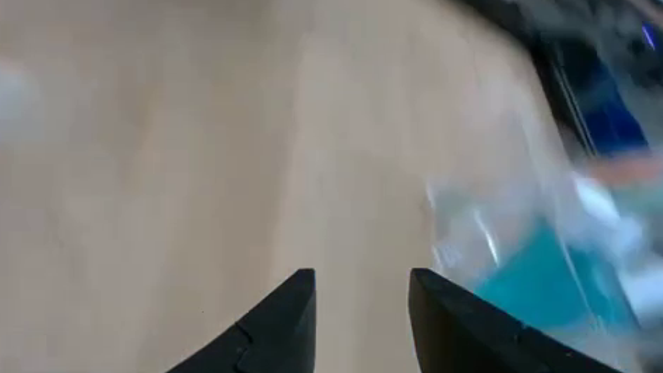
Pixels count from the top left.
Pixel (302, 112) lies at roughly 29 cm from the camera.
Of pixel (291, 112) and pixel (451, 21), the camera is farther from pixel (451, 21).
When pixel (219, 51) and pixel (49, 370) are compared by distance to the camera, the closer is pixel (49, 370).
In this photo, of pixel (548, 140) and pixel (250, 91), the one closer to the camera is pixel (250, 91).
